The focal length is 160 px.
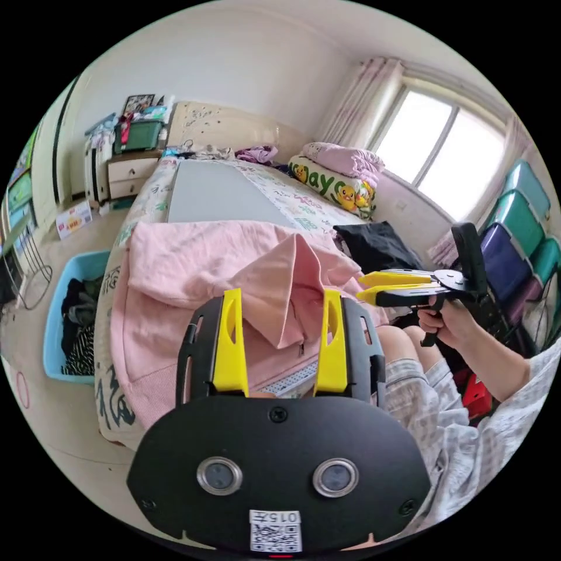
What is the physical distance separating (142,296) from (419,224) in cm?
199.0

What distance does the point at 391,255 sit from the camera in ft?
1.859

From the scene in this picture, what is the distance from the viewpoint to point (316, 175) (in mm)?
1350

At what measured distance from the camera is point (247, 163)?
144.9 cm

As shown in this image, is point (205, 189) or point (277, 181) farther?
point (277, 181)

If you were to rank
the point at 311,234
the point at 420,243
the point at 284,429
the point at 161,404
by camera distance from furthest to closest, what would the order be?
the point at 420,243
the point at 311,234
the point at 161,404
the point at 284,429

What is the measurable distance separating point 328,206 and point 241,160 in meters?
1.123

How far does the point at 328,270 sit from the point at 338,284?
0.047 meters

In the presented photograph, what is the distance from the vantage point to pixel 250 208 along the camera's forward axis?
0.599 metres

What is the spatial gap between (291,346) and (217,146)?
2232 mm

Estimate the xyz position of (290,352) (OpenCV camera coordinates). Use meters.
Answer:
(0.014, 0.118, 0.280)

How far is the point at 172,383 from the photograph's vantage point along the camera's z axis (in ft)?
0.538

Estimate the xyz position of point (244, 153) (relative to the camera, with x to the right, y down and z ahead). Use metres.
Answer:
(-0.453, -1.563, 1.530)

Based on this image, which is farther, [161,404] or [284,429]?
[161,404]

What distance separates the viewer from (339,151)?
1102 mm

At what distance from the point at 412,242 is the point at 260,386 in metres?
1.819

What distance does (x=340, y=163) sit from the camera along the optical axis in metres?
1.131

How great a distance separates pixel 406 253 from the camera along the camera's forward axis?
596 millimetres

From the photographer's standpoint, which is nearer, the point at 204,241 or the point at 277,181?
the point at 204,241

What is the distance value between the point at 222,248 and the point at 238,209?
12.65 inches

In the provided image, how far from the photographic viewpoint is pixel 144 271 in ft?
0.694

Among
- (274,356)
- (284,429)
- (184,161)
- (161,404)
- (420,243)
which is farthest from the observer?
(420,243)

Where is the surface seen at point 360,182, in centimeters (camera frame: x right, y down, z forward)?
(66.8, -90.1, 116.2)
